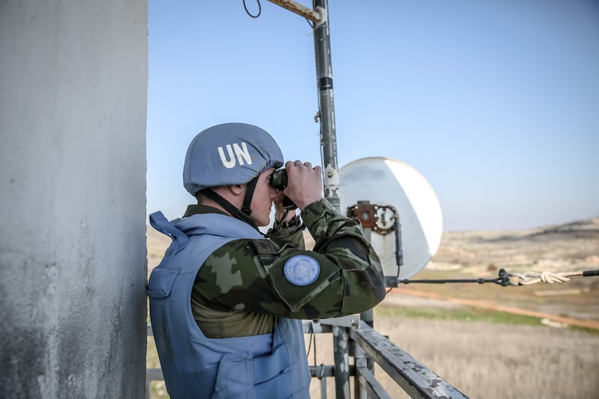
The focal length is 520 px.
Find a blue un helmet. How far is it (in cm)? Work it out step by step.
Location: (228, 156)
Endpoints: (183, 169), (275, 143)
Apparent size = √((275 - 183)² + (169 - 143)²) = 96 px
Physical size ≈ 25.8 cm
Distance from the camera = focal length × physical size / apparent size = 520 × 25.8 / 96 = 139.8 cm
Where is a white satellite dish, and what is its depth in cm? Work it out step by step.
Location: (406, 206)
Endpoints: (363, 159), (426, 263)
Apparent size = √((426 - 363)² + (263 - 159)²) = 122 px
Physical size ≈ 64.1 cm
Distance from the camera = focal length × physical size / apparent size = 520 × 64.1 / 122 = 273.2 cm
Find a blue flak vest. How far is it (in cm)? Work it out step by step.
Location: (204, 352)
Endpoints: (152, 215), (258, 397)
Apparent size = √((258 - 152)² + (397 - 215)²) = 211 px
Physical size ≈ 49.8 cm
Distance from the camera = focal length × physical size / apparent size = 520 × 49.8 / 211 = 122.7 cm
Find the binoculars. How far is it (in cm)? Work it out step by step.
Location: (281, 186)
Endpoints: (275, 171), (290, 209)
Apparent size = √((290 - 275)² + (209 - 171)²) = 41 px
Physical size ≈ 11.3 cm
Distance from the camera = focal length × physical size / apparent size = 520 × 11.3 / 41 = 143.3 cm
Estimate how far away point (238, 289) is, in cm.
113.4
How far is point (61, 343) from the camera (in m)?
0.943
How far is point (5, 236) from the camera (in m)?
0.878
